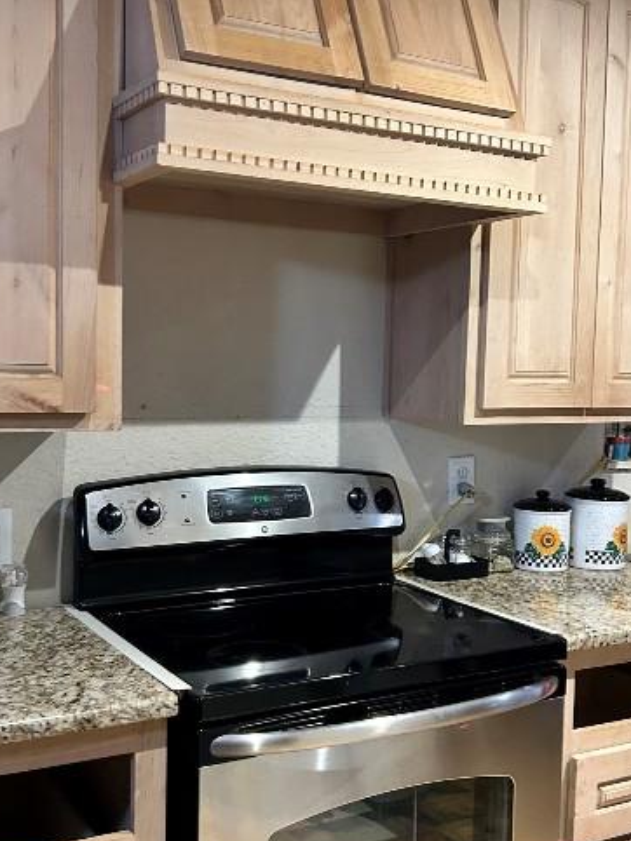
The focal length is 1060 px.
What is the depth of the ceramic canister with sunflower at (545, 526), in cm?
254.7
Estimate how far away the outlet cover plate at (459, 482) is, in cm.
262.3
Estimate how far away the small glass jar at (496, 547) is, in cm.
258.6
